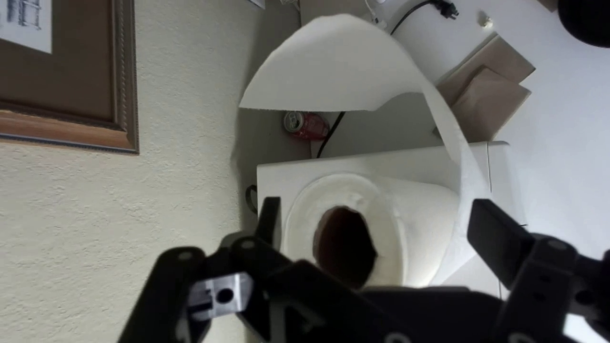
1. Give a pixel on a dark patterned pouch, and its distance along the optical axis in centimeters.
This photo doesn't show any dark patterned pouch.
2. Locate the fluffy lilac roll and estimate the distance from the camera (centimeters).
I'd need a view that shows the fluffy lilac roll, and this one doesn't.
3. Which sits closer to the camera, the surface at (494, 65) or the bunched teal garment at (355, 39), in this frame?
I don't see any bunched teal garment in this image.
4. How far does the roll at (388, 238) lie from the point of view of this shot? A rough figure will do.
19 cm.
